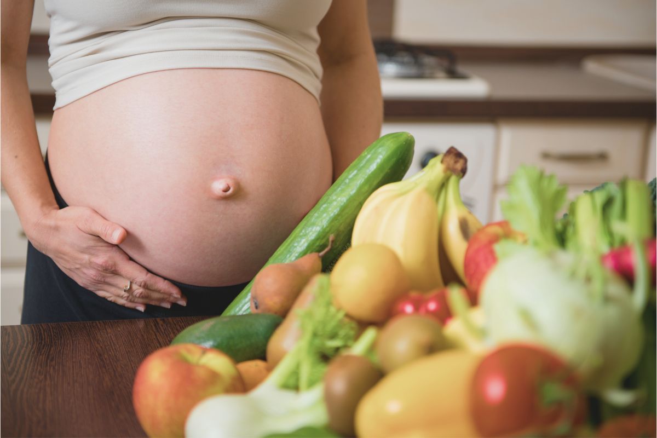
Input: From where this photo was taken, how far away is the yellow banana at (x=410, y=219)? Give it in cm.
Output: Maybe 102.0 centimeters.
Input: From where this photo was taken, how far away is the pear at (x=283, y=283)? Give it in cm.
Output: Maybe 101.3 centimeters.
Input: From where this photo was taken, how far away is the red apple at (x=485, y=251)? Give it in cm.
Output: Maybe 92.8 centimeters.
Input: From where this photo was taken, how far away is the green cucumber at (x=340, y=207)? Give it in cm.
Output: Maybe 117.4 centimeters.
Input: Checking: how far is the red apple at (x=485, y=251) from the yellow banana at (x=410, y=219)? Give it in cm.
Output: I'd say 11.4 centimeters.
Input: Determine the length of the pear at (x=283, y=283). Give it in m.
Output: 0.108 meters.
